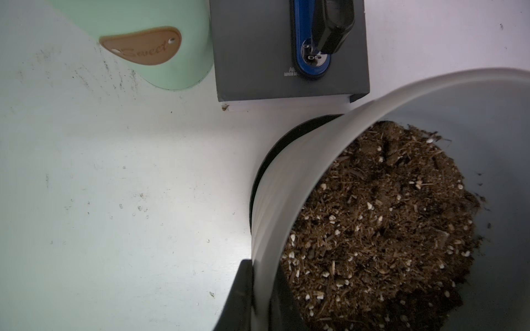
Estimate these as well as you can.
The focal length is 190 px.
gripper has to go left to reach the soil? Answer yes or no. no
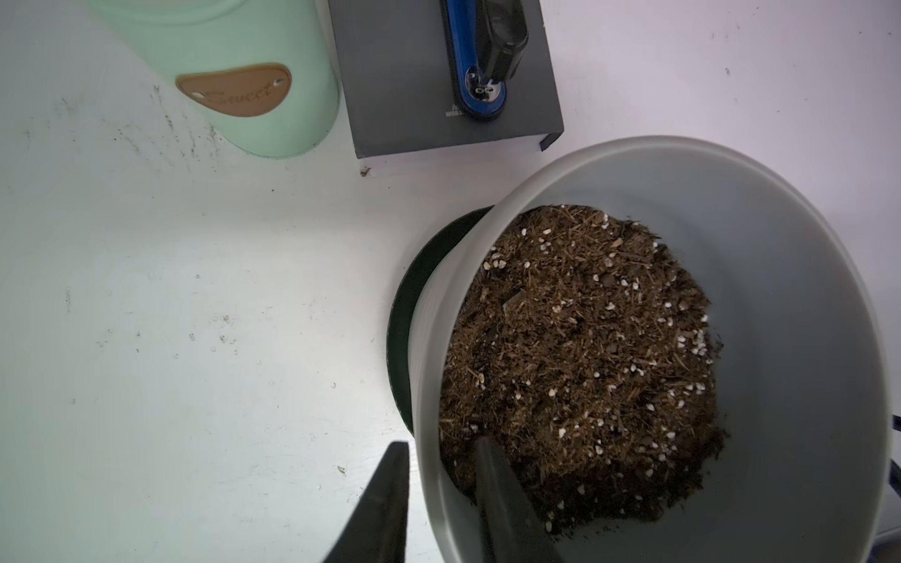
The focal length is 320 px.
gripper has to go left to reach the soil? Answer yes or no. no
